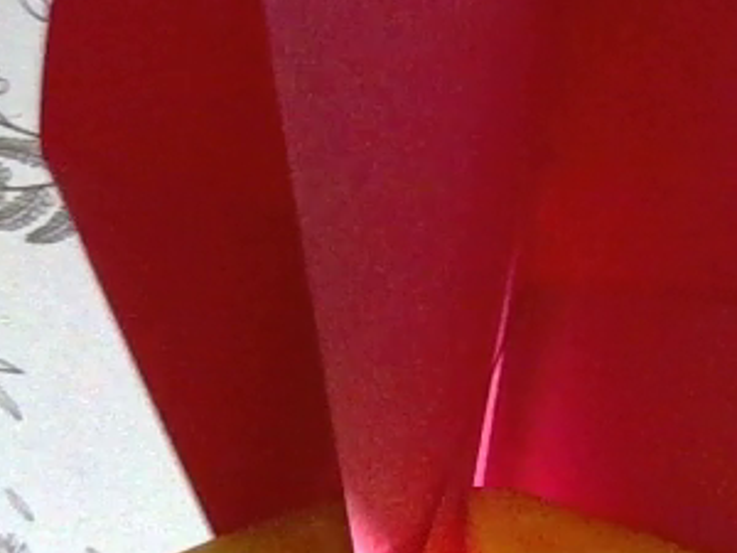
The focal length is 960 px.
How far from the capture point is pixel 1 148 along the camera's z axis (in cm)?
12.6

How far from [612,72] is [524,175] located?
0.013 metres

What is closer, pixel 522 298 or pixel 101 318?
pixel 522 298

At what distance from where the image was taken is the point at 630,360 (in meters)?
0.090

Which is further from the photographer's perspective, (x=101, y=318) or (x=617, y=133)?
(x=101, y=318)

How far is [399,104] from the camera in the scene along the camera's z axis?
0.075 metres

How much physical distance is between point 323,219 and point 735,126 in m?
0.036

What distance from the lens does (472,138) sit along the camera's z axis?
81mm

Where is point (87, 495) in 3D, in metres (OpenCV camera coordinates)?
(-0.040, 0.031, 0.141)

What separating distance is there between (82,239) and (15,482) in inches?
1.77

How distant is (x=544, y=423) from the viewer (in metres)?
0.097

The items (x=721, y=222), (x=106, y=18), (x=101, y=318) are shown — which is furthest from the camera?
(x=101, y=318)

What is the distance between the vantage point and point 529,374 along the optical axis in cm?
9.7

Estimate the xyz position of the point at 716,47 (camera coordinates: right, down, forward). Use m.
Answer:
(0.029, -0.019, 0.078)

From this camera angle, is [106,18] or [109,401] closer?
[106,18]

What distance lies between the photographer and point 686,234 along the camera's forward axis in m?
0.085

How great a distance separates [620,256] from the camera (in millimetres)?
89

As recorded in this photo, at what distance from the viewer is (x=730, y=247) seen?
0.269 feet

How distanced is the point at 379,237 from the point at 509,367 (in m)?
0.027

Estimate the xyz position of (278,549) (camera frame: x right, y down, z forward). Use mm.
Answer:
(-7, 22, 80)

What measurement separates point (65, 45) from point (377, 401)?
0.059 metres

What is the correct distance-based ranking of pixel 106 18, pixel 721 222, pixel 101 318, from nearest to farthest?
1. pixel 721 222
2. pixel 106 18
3. pixel 101 318
